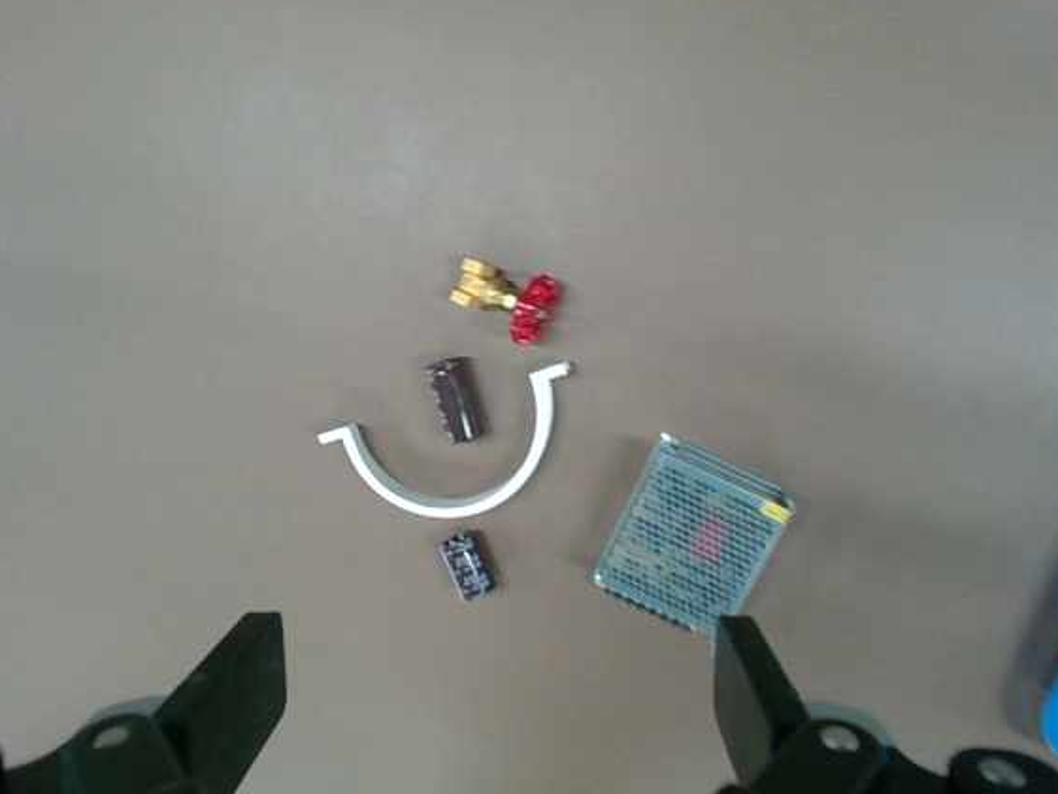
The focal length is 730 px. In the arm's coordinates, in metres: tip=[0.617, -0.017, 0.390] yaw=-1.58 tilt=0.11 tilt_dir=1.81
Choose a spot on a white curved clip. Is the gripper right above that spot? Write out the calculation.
White curved clip: pixel (446, 508)
Spot straight below the gripper: (590, 401)
Offset right in the picture ≈ -0.110 m
Offset up in the picture ≈ -0.080 m
Picture right, in the arm's axes = (cos(yaw), sin(yaw)) = (cos(-1.58), sin(-1.58)) = (-0.009, -1.000)
Picture up, in the arm's axes = (-sin(yaw), cos(yaw)) = (1.000, -0.009)
Move = offset right × picture right + offset up × picture up = -0.110 × (-0.009, -1.000) + (-0.080) × (1.000, -0.009) = (-0.079, 0.111) m
Goal = tip + move = (0.617, -0.017) + (-0.079, 0.111) = (0.538, 0.094) m
Distance to move = √((-0.079)² + 0.111²) = 0.136 m
Lined up (within 0.02 m)? 0.136 ≥ 0.02, so no
